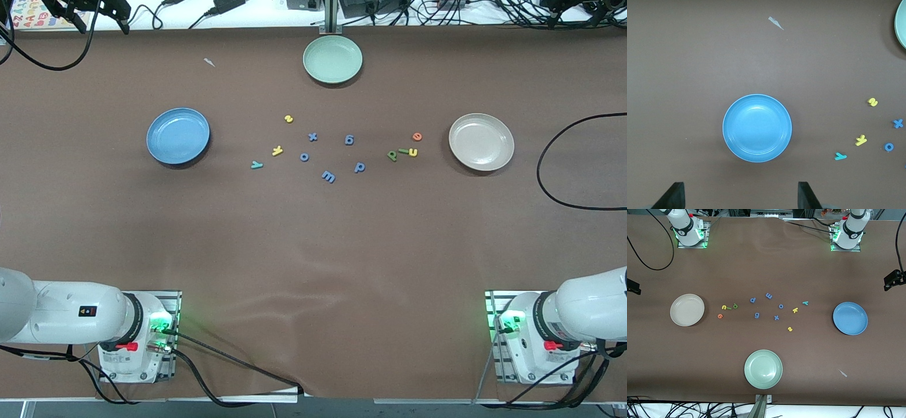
* **the blue plate at pixel (757,128) sideways correction:** right: 2.0 cm
* **forward distance from fingertips along the gripper's pointing direction to the blue plate at pixel (757,128):** 40.0 cm
